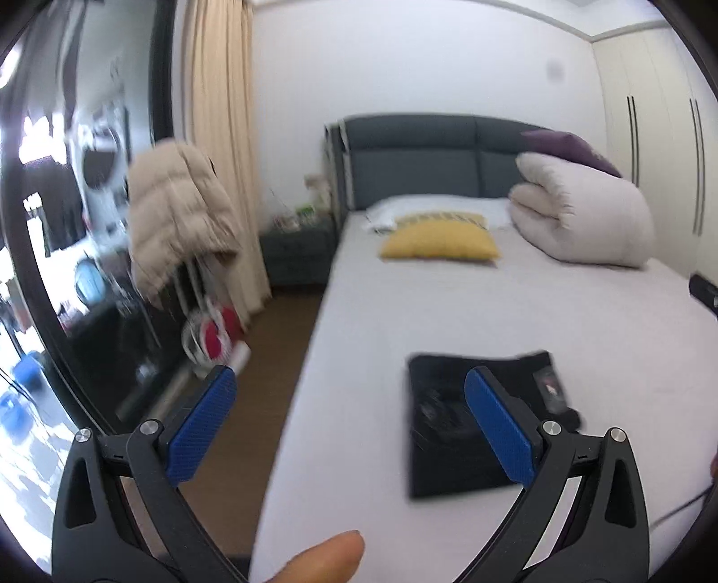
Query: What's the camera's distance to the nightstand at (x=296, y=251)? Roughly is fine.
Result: 186 centimetres
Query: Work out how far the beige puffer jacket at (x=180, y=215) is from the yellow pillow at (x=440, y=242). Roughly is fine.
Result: 94 centimetres
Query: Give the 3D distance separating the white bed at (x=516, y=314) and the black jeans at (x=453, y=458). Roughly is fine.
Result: 42 centimetres
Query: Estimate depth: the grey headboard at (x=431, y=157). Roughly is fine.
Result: 162 centimetres
